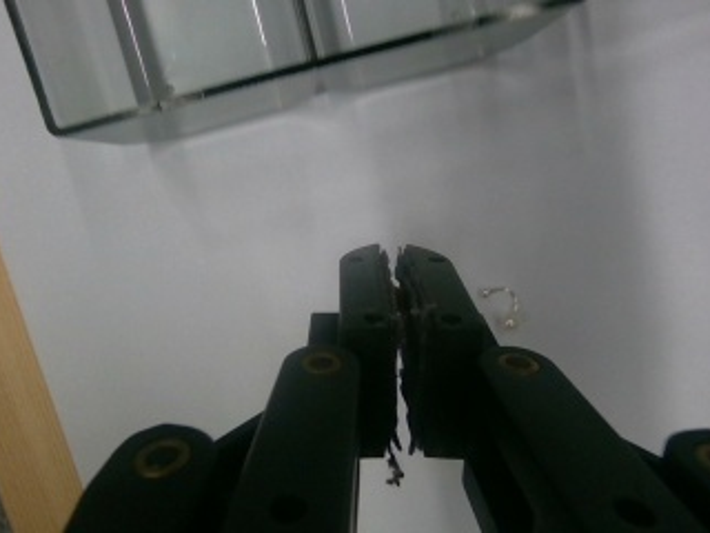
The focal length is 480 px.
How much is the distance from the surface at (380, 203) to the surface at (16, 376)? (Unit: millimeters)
154
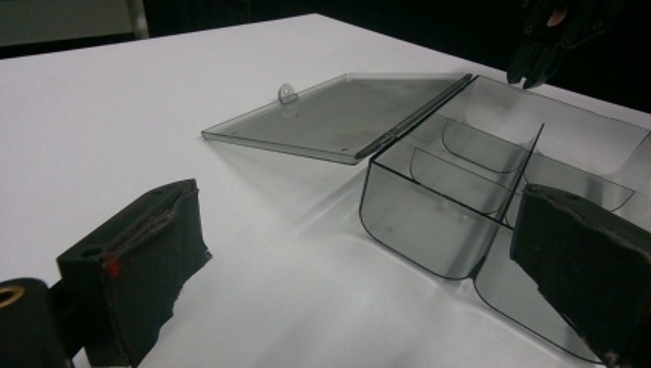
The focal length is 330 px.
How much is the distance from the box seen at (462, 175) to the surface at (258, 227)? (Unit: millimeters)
144
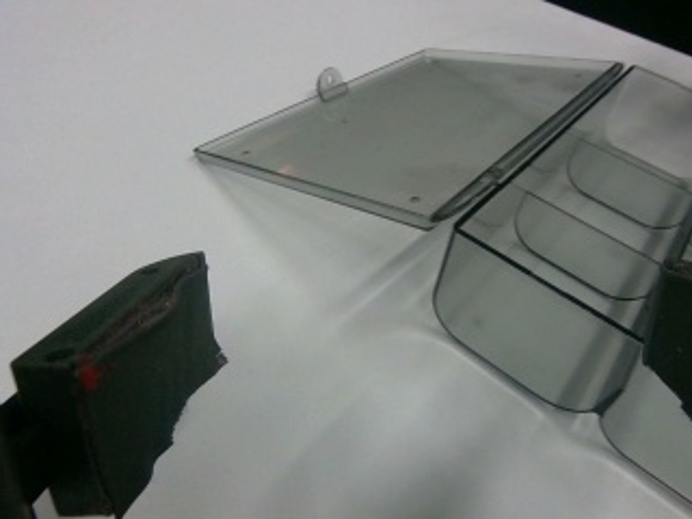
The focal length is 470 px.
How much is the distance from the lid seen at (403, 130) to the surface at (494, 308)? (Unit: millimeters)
138
